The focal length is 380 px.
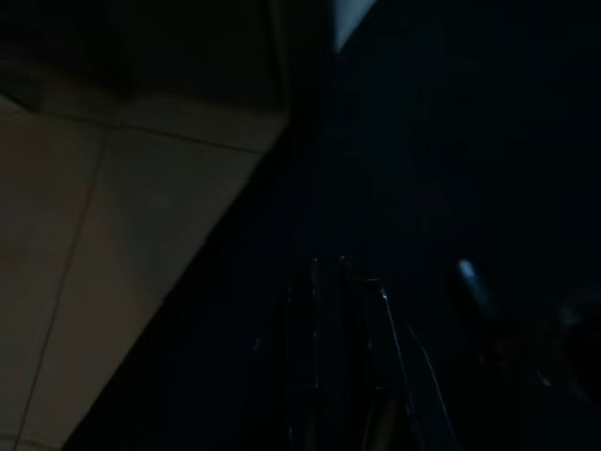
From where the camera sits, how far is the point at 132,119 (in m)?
0.802

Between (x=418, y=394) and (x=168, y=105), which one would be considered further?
(x=168, y=105)

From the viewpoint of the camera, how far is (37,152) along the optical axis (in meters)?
0.802

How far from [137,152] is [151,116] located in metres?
0.084

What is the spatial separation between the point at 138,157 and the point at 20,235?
300 millimetres

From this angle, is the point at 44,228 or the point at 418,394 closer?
the point at 418,394

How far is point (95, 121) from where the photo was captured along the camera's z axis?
80.4cm

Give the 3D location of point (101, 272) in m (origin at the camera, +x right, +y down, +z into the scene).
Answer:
(-0.412, 0.099, 0.764)

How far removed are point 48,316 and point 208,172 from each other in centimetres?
43.9

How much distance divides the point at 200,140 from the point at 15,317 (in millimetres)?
526

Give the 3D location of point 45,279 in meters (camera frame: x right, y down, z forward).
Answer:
(-0.535, 0.114, 0.770)

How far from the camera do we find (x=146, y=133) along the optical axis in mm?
798

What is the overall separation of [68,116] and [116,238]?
0.292 meters

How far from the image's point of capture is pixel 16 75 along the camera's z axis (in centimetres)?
81.5

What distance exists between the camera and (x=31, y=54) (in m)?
0.760

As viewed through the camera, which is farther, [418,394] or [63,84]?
[63,84]

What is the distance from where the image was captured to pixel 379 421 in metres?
0.064

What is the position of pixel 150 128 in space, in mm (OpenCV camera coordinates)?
(-325, -206, 799)

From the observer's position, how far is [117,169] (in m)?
0.792

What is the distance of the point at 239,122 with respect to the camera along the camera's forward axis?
2.608 feet

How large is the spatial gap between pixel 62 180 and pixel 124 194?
143 millimetres
